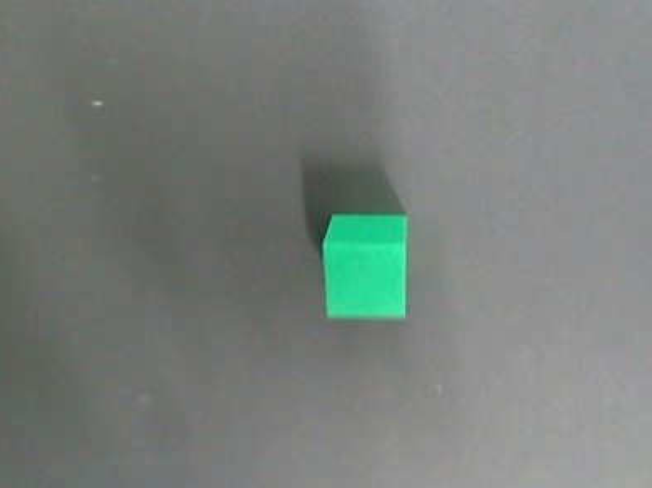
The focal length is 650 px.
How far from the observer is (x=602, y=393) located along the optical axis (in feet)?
1.06

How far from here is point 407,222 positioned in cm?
30.3

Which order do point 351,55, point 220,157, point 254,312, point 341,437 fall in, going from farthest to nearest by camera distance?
point 341,437 > point 254,312 > point 220,157 > point 351,55

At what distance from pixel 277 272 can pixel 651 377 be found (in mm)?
200

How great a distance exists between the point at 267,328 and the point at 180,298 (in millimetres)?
46

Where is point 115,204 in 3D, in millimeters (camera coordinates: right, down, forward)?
(-98, -18, 318)

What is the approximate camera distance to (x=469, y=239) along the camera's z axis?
11.89 inches

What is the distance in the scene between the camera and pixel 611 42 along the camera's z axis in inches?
10.27

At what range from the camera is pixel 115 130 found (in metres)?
0.30

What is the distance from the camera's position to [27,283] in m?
0.34

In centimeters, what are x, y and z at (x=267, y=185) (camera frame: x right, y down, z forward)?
(-2.6, -2.6, 30.5)

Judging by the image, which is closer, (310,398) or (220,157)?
(220,157)

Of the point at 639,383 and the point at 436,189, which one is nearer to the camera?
the point at 436,189

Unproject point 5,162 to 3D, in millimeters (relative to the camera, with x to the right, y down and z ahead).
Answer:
(-147, -37, 317)

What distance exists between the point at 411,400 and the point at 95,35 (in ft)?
0.75

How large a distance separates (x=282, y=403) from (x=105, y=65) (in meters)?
0.19

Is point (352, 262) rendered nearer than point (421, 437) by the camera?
Yes

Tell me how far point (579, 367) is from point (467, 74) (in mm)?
159

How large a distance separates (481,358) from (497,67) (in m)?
0.14

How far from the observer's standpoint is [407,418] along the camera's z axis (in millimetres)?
345

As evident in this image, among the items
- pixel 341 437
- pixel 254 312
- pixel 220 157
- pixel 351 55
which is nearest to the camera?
pixel 351 55

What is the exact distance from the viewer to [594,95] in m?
0.27

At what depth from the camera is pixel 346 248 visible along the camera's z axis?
0.28 m
